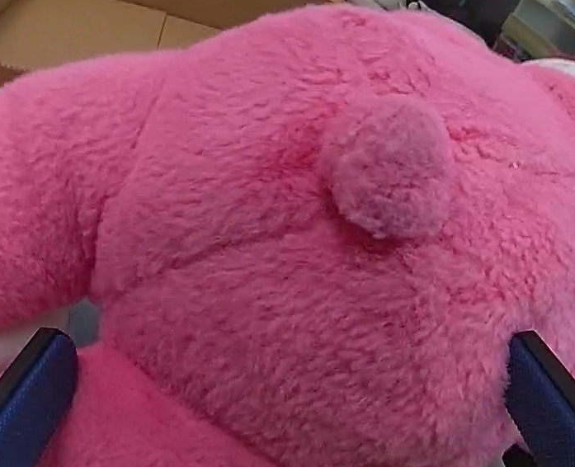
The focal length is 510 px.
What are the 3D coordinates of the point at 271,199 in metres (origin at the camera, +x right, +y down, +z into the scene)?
(-0.004, -0.008, 0.114)

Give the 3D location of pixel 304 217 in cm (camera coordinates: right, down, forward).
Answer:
(0.4, -0.4, 11.4)

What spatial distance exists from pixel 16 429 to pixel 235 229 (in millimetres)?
65

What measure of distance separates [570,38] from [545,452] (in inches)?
42.54

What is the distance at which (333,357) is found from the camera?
10.9 centimetres

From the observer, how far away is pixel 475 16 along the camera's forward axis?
3.701 ft

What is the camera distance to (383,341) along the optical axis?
0.108m

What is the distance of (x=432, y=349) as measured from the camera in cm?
10.7

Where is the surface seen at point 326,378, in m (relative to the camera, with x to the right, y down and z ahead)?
(0.008, 0.032, 0.109)

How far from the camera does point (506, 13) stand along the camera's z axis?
1052 millimetres

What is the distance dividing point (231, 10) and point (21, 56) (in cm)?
26.0

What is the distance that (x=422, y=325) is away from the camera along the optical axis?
0.108 m

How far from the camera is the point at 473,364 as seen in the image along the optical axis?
108mm

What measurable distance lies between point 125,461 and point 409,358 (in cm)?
7.0

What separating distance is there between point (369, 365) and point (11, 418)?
74 mm

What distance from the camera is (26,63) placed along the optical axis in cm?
36.3

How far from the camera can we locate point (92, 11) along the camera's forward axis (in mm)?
466
